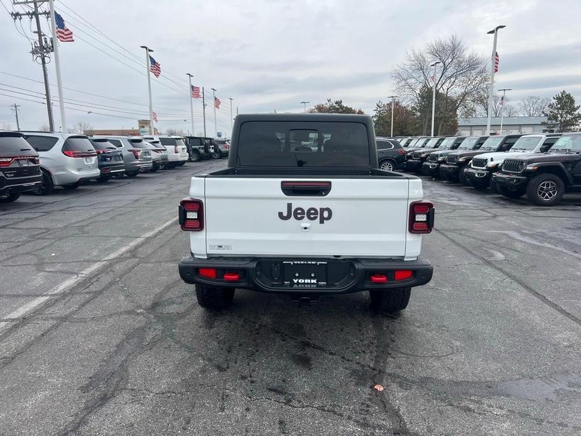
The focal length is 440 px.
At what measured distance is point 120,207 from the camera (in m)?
11.6

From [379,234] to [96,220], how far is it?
782 cm

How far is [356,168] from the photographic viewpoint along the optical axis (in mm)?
5145

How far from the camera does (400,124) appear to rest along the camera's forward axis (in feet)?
241

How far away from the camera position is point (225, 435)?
8.75ft

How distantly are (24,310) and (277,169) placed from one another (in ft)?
10.1

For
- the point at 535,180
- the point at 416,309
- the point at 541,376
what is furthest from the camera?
the point at 535,180

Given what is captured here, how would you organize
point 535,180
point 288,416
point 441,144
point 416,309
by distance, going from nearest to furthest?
1. point 288,416
2. point 416,309
3. point 535,180
4. point 441,144

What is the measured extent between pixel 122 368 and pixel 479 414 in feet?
8.66

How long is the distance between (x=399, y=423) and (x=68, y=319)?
333 centimetres

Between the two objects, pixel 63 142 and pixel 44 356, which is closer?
pixel 44 356

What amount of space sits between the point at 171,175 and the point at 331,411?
20842mm

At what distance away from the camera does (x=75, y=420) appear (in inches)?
111

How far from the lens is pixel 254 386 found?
3.21 meters

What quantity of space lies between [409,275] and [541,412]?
4.23ft

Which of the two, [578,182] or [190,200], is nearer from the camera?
[190,200]

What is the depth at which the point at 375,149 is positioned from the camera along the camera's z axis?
16.7 ft

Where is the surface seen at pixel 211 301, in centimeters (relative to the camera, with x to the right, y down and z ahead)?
(-79, 83, 439)

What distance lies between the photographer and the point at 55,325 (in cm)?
423

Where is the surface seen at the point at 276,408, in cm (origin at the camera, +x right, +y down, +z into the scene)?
(-10, 128, 295)

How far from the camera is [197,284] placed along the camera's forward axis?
152 inches

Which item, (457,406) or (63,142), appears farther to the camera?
(63,142)

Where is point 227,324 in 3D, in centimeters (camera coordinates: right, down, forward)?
(-61, 104, 427)
